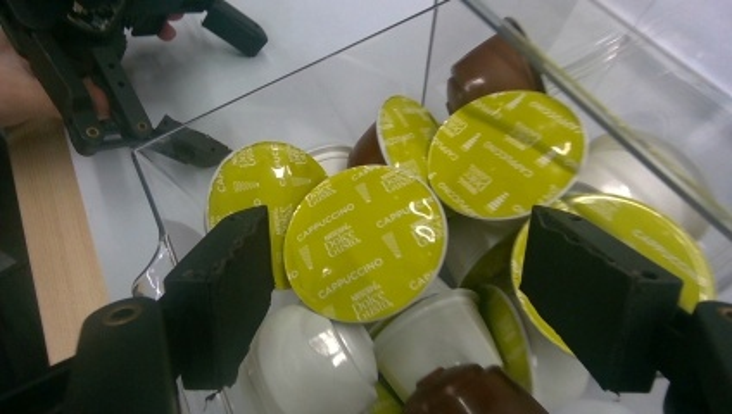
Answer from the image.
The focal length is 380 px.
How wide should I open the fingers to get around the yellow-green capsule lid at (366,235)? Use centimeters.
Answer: 5.2 centimeters, roughly.
